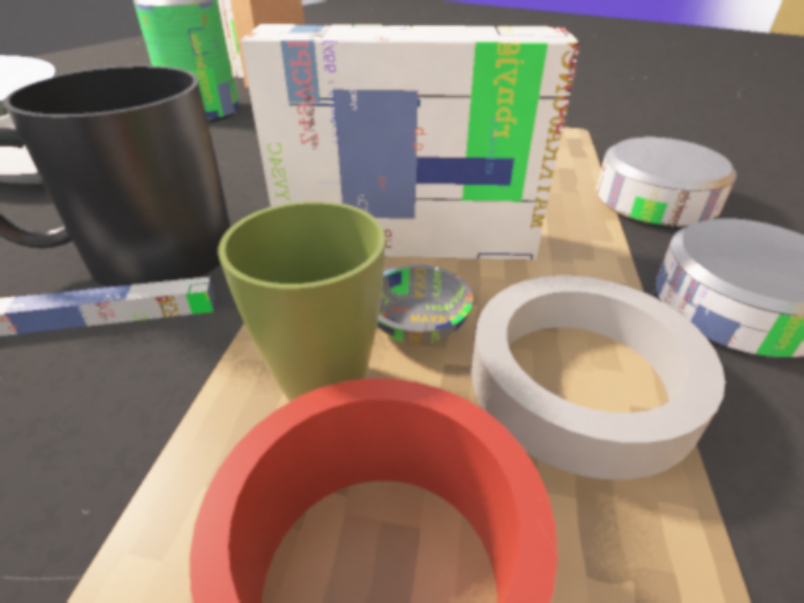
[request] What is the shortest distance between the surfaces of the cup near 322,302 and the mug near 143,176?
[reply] 9 cm
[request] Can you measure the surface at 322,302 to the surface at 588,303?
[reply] 15 cm
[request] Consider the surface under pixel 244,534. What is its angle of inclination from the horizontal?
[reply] 90°
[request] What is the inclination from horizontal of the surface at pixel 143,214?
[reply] 89°
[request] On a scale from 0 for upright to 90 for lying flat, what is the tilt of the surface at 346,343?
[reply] 8°
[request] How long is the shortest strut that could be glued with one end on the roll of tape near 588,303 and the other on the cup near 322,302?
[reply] 5 cm
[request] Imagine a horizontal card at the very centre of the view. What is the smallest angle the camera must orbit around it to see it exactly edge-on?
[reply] 39°
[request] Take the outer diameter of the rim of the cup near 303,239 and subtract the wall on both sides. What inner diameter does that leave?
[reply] 6 cm
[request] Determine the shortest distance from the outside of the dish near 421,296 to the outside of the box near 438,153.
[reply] 3 cm
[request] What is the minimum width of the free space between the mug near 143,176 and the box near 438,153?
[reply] 3 cm
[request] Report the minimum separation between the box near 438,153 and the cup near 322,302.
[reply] 8 cm
